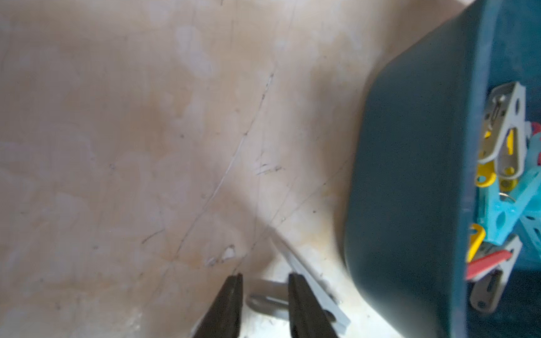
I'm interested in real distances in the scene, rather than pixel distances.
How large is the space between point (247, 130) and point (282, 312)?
0.090m

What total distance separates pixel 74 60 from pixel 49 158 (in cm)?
4.0

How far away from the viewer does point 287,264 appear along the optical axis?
114 mm

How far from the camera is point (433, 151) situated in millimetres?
71

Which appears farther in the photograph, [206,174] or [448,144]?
[206,174]

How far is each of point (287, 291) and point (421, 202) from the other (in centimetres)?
7.7

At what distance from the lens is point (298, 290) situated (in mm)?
82

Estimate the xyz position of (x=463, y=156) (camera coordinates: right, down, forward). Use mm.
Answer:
(55, -3, 62)

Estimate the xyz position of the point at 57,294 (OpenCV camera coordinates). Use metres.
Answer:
(-0.085, 0.047, 0.082)

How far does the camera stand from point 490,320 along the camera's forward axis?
152 mm

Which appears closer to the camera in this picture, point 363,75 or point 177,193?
point 177,193

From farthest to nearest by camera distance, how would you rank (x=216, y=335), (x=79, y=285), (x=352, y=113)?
1. (x=352, y=113)
2. (x=79, y=285)
3. (x=216, y=335)

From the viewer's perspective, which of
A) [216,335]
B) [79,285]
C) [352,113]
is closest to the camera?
[216,335]

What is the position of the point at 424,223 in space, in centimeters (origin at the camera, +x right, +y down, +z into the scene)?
(4.9, 1.6, 7.0)

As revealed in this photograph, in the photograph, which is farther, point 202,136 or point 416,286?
point 202,136

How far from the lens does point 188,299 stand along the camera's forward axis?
0.098 metres

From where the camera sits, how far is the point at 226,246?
10.4cm

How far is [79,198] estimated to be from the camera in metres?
0.085

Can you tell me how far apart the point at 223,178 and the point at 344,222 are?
74 mm

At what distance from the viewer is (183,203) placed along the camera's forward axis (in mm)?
98

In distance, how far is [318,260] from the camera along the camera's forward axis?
0.393 feet

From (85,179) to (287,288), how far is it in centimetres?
10.6

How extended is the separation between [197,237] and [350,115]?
107 mm
